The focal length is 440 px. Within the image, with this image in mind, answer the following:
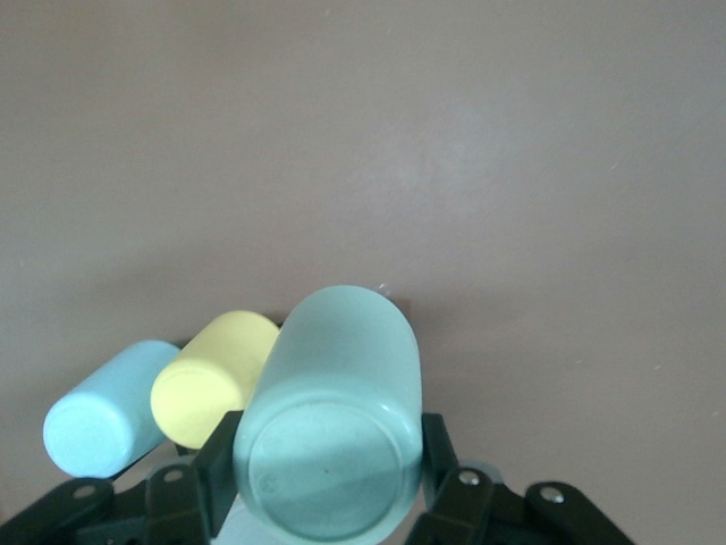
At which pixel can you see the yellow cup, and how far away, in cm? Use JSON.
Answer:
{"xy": [212, 380], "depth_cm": 25.3}

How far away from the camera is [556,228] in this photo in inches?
15.26

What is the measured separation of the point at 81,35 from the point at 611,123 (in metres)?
0.488

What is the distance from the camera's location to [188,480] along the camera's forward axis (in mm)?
111

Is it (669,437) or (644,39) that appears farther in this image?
(669,437)

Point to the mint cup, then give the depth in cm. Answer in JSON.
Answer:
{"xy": [330, 430], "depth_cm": 12.4}

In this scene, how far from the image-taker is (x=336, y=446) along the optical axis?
0.409 feet

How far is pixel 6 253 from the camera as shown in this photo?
43.0 centimetres

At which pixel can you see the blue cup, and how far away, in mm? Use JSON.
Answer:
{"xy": [102, 421], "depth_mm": 264}

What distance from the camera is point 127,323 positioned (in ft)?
1.397

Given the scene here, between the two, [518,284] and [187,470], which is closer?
[187,470]

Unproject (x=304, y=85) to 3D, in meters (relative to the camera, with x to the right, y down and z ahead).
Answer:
(-0.055, -0.170, 0.394)

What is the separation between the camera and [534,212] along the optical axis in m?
0.388

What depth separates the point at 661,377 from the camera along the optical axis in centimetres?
39.1

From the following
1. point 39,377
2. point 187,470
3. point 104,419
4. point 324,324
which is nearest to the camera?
point 187,470

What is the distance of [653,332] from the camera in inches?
15.30

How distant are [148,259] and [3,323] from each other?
6.60 inches

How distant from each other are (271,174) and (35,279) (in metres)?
0.260

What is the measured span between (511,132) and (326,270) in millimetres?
205

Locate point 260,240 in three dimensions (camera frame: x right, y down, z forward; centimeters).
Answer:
(-9.8, -3.2, 40.9)
